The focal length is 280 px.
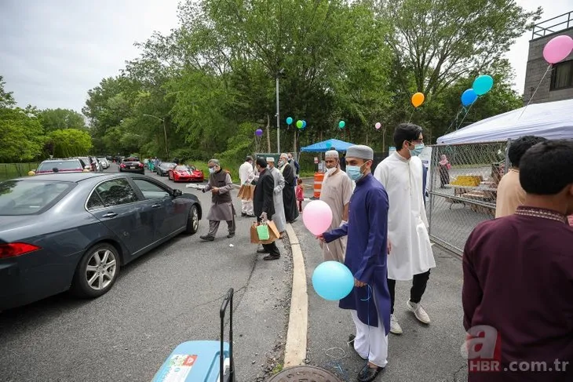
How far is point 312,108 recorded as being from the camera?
20.0 m

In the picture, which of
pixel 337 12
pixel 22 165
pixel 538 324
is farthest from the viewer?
pixel 22 165

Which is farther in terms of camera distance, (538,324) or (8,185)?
(8,185)

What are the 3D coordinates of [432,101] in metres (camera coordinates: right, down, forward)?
(16.29, -9.95, 30.86)

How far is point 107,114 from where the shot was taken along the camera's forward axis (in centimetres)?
6812

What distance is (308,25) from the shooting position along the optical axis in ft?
60.5

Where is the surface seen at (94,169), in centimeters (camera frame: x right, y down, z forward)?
(-1029, -114, 1487)

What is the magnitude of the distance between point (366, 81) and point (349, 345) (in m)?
24.7

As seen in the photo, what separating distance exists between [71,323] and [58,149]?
72992 mm

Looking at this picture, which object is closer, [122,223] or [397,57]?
[122,223]

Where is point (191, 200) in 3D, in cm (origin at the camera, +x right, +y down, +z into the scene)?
(-219, 22, 642)

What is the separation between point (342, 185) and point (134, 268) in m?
3.61

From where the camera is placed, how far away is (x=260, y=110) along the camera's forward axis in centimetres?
2030

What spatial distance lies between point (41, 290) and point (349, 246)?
326 cm

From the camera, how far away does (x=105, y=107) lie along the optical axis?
241 feet

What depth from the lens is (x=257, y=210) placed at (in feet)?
16.9

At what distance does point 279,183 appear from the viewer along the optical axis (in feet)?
19.1

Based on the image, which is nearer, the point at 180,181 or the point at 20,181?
the point at 20,181

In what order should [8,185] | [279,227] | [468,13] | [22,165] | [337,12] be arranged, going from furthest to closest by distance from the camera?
[22,165], [468,13], [337,12], [279,227], [8,185]

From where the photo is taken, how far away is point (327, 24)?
60.4ft

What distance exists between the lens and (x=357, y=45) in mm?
19984

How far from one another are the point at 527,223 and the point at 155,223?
505 centimetres

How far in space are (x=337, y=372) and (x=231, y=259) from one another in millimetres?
3011
